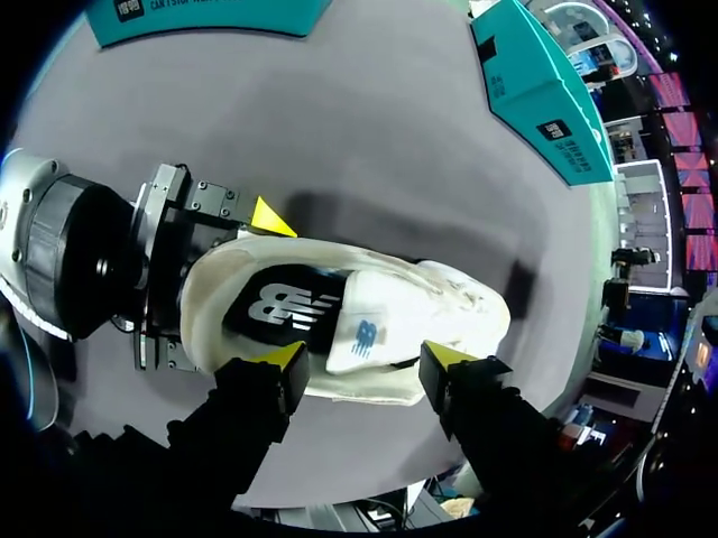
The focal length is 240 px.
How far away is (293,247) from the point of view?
0.112 metres

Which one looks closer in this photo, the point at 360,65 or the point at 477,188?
the point at 360,65

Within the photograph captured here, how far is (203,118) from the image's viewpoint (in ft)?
0.503

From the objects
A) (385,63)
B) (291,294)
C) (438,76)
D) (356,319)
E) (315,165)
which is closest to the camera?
(356,319)

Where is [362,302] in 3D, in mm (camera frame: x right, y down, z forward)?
(-1, 24, 128)

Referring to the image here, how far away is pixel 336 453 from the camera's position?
207 millimetres

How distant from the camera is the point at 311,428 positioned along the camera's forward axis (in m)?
0.197

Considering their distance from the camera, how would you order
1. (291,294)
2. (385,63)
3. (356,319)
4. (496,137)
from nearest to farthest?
(356,319) < (291,294) < (385,63) < (496,137)

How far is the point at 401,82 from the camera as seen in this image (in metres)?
0.227

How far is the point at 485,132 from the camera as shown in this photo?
0.280m

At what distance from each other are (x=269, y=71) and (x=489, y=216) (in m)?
0.314

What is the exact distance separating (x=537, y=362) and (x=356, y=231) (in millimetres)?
473

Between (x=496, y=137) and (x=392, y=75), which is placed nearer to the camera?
(x=392, y=75)

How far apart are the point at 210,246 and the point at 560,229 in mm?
591

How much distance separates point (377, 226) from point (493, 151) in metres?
0.226

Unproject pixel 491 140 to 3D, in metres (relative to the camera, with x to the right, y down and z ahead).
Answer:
(0.190, -0.176, 0.286)

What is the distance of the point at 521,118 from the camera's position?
0.274m

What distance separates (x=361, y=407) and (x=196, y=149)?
0.299 meters

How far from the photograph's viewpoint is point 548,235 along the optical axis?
1.160ft

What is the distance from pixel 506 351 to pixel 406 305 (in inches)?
11.53

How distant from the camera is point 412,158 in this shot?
9.18 inches

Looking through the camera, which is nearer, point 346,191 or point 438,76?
point 346,191

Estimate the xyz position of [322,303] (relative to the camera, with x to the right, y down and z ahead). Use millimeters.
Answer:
(-29, 31, 162)
